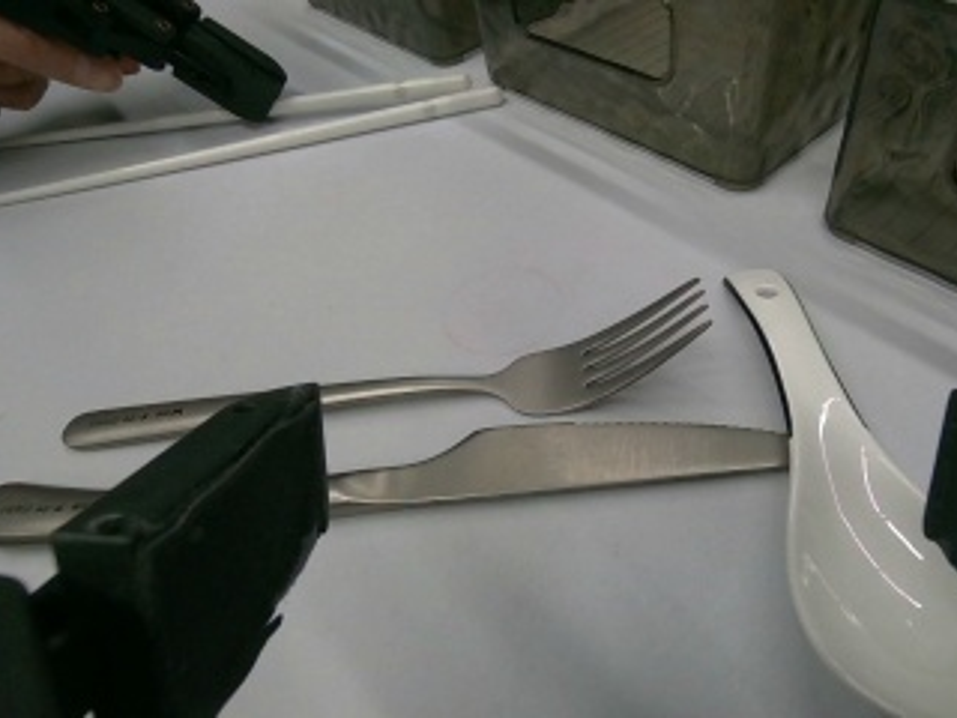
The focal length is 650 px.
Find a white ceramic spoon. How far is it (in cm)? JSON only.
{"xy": [910, 632], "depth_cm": 12.2}
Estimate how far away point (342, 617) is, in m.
0.15
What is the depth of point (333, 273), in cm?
22.9
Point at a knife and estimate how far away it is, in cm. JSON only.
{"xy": [530, 459], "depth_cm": 16.8}
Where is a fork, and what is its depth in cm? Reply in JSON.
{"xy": [557, 381], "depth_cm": 18.3}
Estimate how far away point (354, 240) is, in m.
0.24
